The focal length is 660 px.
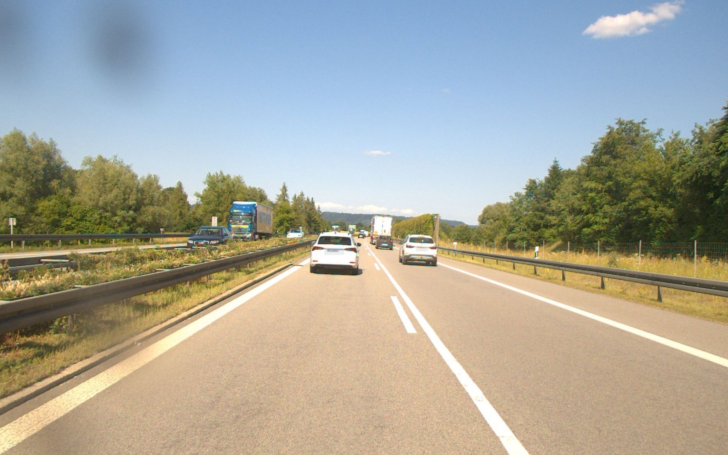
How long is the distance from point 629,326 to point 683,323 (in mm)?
1540

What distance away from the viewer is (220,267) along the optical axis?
1651cm

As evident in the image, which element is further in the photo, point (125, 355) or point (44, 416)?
point (125, 355)

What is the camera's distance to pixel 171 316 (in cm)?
1056

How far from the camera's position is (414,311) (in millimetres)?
12877

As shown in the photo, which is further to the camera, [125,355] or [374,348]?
[374,348]

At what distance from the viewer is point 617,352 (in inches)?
351

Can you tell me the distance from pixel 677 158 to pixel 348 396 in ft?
231

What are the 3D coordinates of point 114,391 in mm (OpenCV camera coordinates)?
(-2314, 1452, 6099)

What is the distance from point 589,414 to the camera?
5.65 m

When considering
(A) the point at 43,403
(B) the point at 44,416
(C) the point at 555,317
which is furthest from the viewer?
(C) the point at 555,317

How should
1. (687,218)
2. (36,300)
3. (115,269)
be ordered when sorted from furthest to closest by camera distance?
(687,218)
(115,269)
(36,300)

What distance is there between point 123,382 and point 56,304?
184 cm

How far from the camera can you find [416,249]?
108 ft

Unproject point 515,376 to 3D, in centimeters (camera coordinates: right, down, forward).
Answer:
(162, 152, 706)

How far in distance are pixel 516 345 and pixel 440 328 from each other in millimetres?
1608

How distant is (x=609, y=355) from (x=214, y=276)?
11335 millimetres

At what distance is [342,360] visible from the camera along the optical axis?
25.6 ft

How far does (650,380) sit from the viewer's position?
7142 mm

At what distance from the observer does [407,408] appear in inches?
224

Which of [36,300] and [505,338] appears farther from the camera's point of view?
[505,338]

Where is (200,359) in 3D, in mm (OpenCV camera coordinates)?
(-1922, 1474, 7705)

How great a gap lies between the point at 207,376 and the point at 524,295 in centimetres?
1208
